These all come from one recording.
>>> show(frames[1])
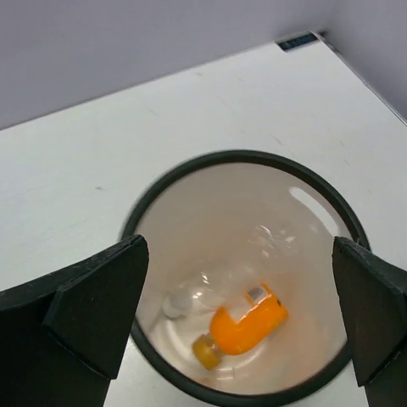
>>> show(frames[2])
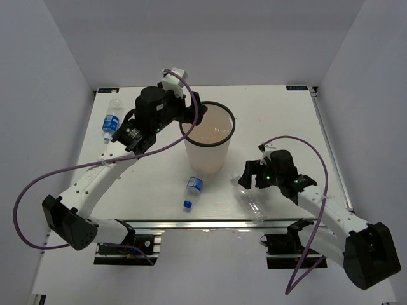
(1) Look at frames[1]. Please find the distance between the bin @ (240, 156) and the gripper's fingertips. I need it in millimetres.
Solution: roughly 147mm
